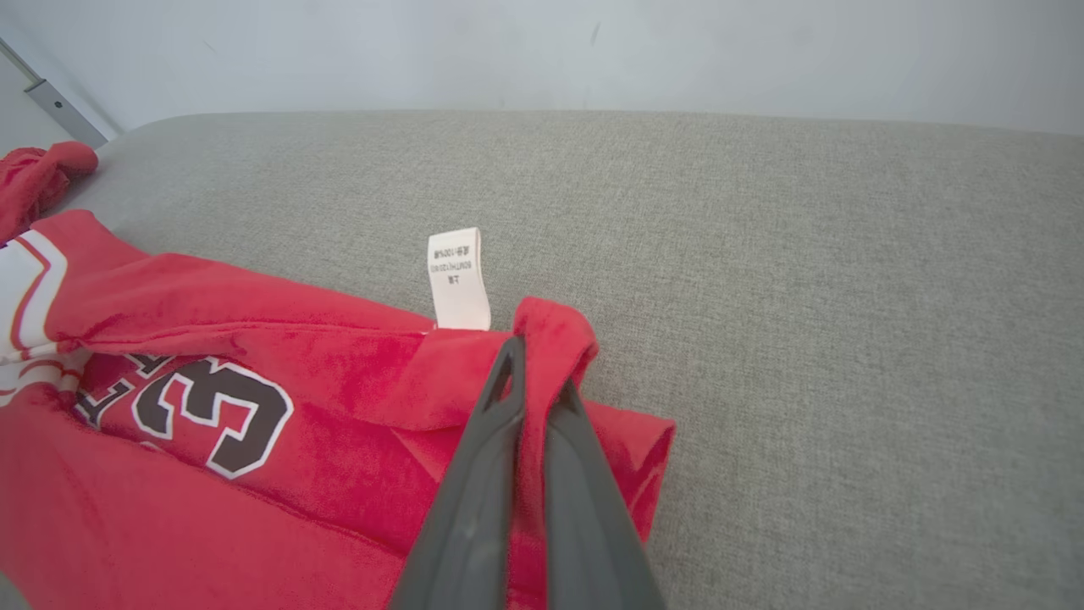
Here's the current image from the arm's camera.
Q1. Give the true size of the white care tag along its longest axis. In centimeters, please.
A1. 3.1

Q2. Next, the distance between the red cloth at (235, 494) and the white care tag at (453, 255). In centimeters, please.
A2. 12.1

